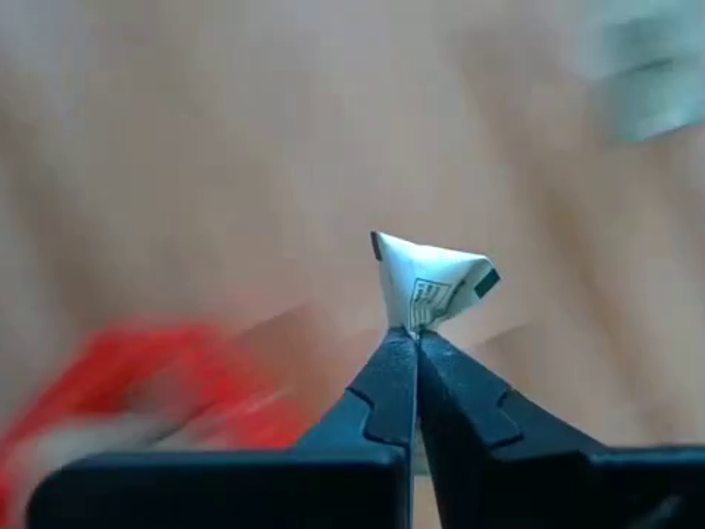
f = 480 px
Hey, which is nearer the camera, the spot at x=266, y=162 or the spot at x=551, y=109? The spot at x=551, y=109
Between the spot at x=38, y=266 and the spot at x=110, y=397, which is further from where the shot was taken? The spot at x=38, y=266
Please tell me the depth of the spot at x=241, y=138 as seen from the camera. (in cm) 20.2 cm
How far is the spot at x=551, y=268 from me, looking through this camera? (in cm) 18.1 cm
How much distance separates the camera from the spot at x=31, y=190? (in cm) 22.8 cm
